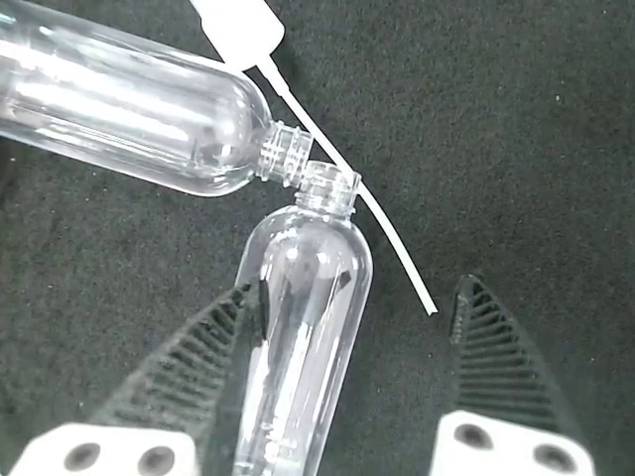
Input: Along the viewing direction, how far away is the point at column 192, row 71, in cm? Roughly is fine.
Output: It's 14 cm away.
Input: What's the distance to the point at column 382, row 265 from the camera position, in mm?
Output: That's 172 mm.
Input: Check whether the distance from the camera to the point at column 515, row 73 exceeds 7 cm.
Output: Yes.
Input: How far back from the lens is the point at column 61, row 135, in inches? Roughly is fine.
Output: That's 5 in.
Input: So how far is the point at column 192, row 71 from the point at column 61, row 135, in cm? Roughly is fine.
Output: Roughly 4 cm.
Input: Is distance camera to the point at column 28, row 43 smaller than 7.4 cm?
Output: No.
